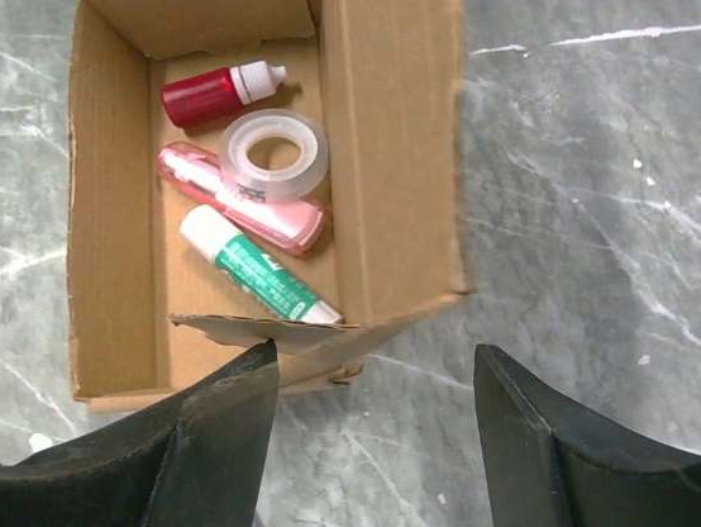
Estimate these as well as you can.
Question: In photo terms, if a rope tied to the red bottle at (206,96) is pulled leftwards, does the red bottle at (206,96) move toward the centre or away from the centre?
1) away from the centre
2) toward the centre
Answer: 1)

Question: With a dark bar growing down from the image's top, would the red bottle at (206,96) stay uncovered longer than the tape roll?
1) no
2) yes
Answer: 1)

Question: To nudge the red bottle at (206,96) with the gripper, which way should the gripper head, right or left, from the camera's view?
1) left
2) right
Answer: 1)

